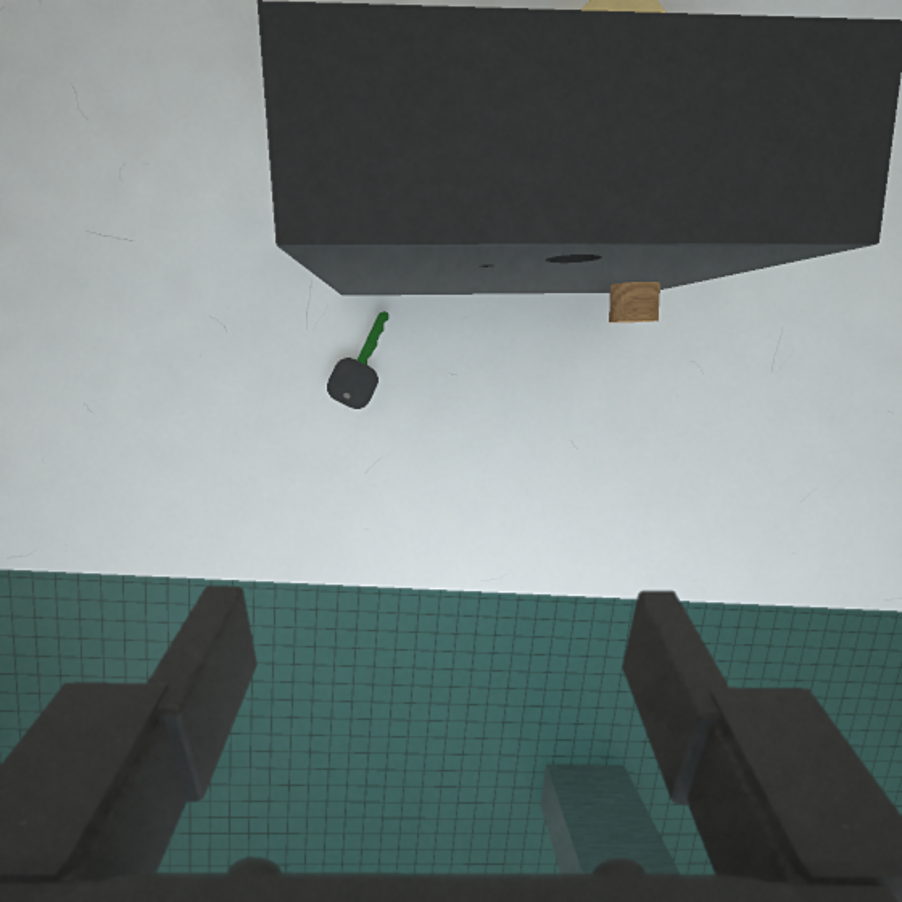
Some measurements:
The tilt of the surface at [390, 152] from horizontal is 0°.
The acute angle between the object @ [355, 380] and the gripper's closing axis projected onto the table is 64°.
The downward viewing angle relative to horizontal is 78°.
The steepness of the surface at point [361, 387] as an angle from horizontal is 0°.
